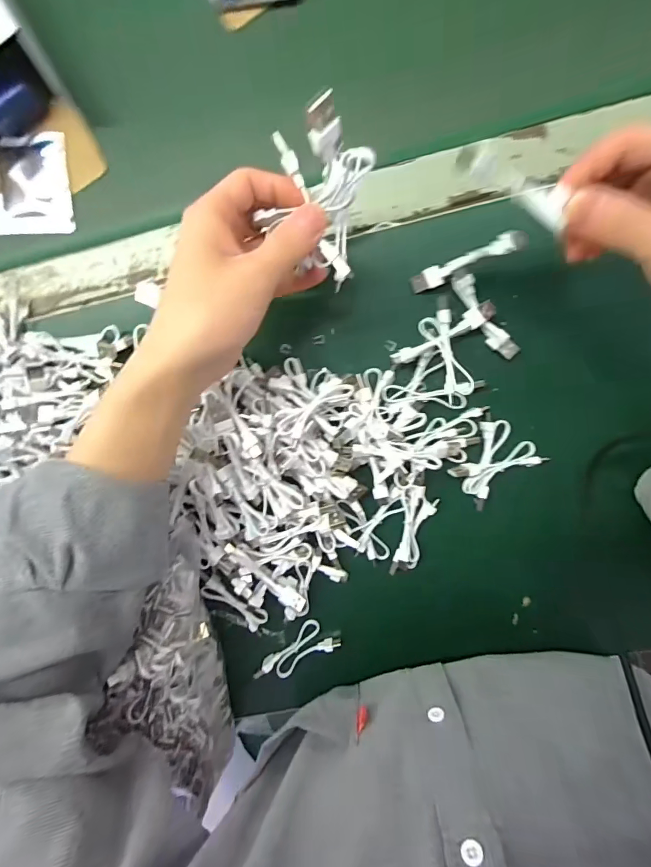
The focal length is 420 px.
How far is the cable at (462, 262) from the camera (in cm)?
29.3
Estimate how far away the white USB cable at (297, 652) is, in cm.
38.2
